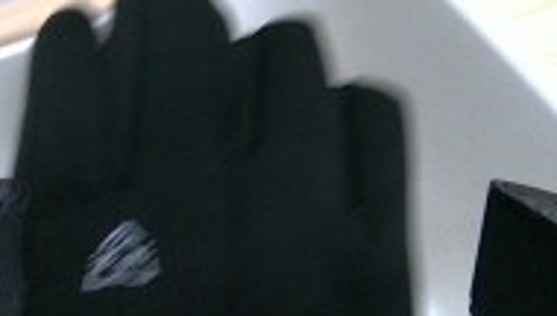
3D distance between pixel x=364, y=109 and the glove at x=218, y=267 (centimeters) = 7.5
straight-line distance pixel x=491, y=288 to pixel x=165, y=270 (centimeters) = 11.8
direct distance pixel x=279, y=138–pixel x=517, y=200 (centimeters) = 12.9
